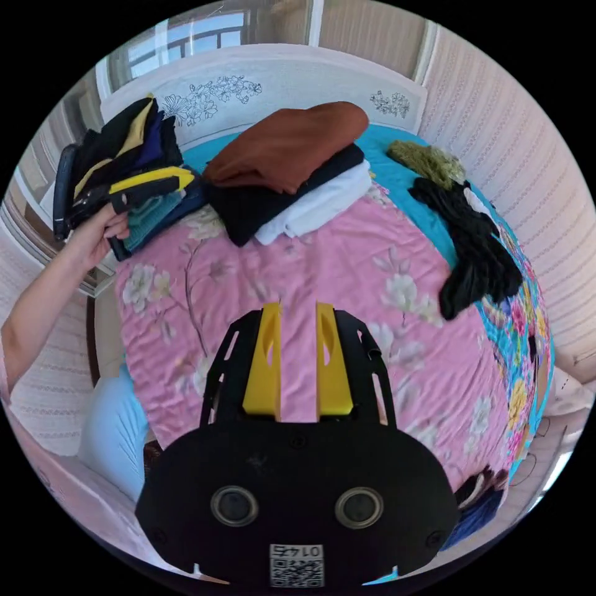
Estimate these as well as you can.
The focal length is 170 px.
Q: What's the z-distance of the point at (253, 226) from the camera?
A: About 0.384 metres
Q: Do you see a white folded garment anywhere? Yes or no?
A: Yes
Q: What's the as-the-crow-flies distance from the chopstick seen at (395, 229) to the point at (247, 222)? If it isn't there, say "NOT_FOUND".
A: NOT_FOUND
Q: Say the depth of the pink bedspread seen at (347, 273). If it isn't there, say "NOT_FOUND".
A: About 0.412 metres
Q: please estimate depth for the point at (233, 157)
A: About 0.338 metres
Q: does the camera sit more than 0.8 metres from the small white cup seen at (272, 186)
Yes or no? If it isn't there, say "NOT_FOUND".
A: NOT_FOUND
